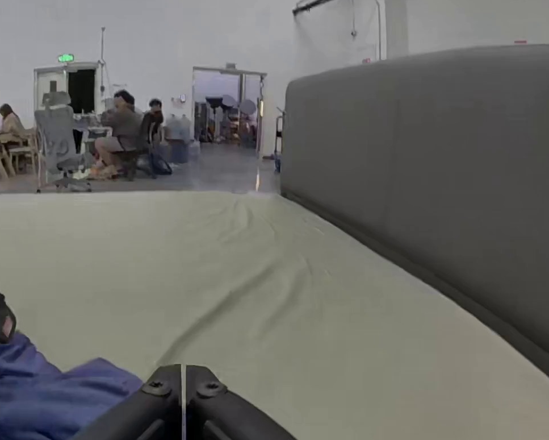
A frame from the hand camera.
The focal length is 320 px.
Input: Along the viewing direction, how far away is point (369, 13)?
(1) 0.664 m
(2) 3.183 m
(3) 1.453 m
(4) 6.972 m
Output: (4)
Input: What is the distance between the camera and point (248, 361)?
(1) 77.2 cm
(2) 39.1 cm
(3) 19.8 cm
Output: (2)
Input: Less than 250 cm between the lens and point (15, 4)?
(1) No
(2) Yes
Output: (1)
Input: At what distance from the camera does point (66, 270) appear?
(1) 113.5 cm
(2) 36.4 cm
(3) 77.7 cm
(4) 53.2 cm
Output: (4)
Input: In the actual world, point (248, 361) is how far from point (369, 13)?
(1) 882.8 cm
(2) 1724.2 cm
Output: (1)
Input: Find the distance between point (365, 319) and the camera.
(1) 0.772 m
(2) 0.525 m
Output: (2)
